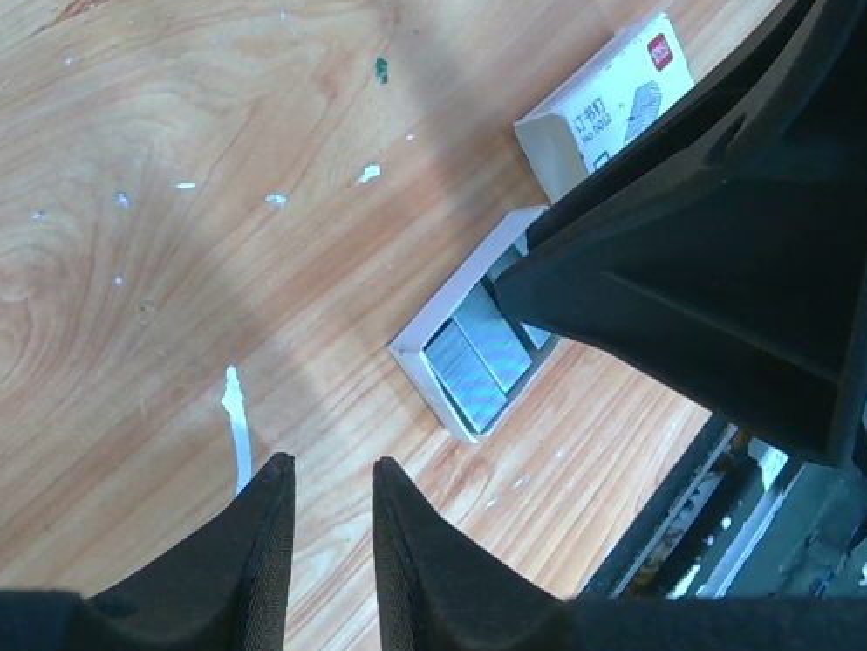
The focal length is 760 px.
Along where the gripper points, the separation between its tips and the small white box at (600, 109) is 10 centimeters.
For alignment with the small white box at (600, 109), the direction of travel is right.
